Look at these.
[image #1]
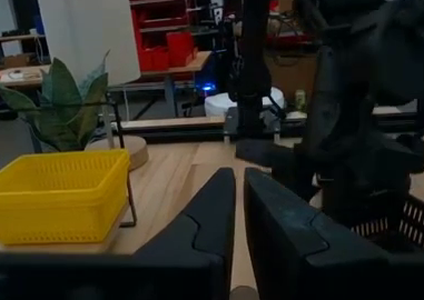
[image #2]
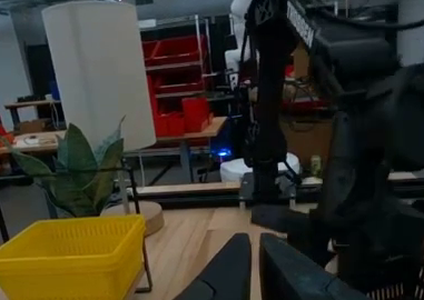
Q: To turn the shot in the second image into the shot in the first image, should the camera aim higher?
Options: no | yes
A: no
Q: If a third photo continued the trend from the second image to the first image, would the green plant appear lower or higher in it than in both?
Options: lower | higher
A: higher
